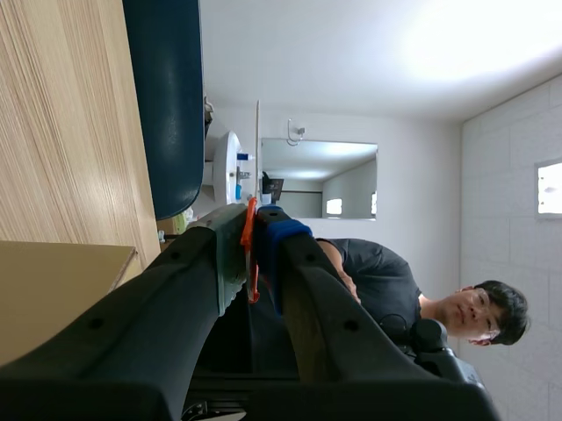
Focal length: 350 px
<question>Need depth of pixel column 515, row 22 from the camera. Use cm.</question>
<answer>146 cm.</answer>
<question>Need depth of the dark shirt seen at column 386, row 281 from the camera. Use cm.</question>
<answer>113 cm.</answer>
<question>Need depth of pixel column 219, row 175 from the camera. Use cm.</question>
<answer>238 cm.</answer>
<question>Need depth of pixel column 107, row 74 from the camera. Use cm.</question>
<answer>37 cm.</answer>
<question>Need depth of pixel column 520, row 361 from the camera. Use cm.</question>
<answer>207 cm.</answer>
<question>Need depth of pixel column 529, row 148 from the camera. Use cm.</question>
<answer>207 cm.</answer>
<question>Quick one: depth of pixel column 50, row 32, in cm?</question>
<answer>27 cm.</answer>
